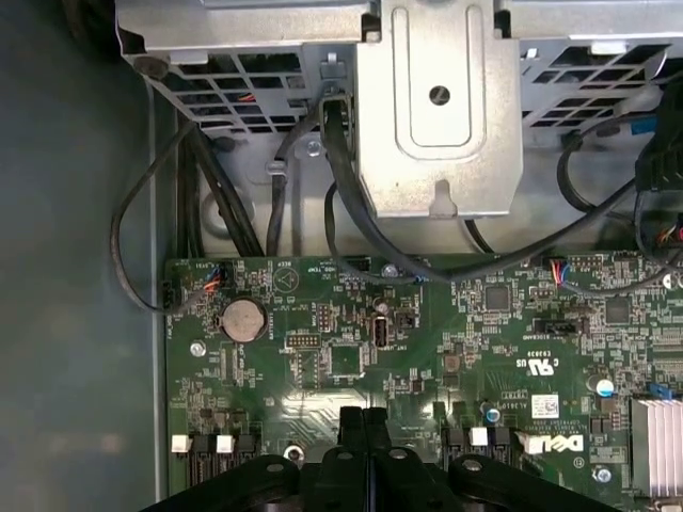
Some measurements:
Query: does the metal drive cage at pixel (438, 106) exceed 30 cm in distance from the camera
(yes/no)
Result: no
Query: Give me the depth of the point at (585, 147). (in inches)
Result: Somewhere near 8.6 in.
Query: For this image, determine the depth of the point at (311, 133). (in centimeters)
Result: Roughly 21.3 cm.
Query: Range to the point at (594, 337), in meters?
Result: About 0.203 m.
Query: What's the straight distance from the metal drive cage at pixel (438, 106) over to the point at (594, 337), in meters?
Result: Roughly 0.148 m.
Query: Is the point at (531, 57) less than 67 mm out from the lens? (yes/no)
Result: no
